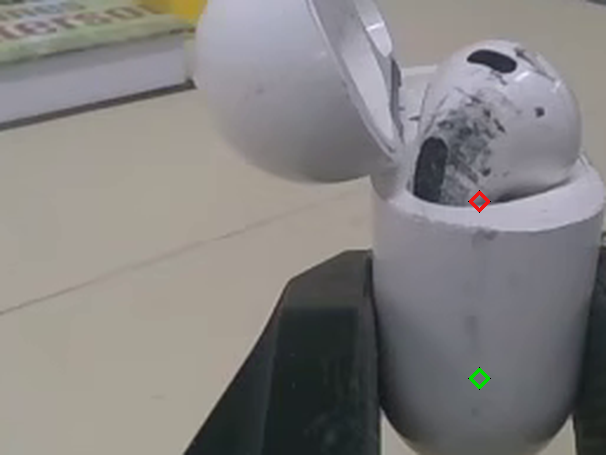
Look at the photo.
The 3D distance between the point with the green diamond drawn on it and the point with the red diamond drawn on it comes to 1.5 centimeters.
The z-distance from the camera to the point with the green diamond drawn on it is 7.7 centimeters.
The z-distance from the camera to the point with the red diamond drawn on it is 7.4 centimeters.
